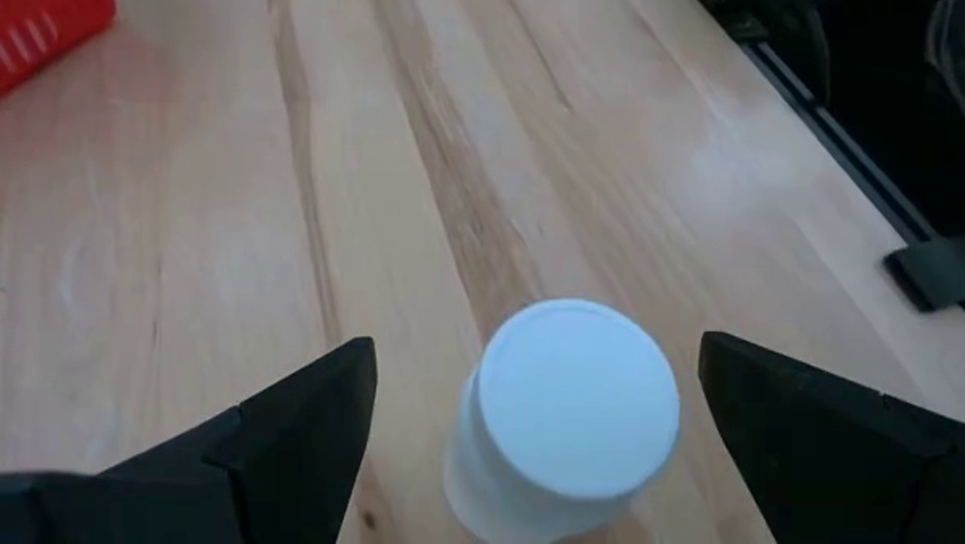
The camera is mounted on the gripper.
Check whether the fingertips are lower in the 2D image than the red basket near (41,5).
Yes
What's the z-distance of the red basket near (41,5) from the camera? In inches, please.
Roughly 7.5 inches
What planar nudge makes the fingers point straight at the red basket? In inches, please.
6.9 inches to the left / 3.1 inches up
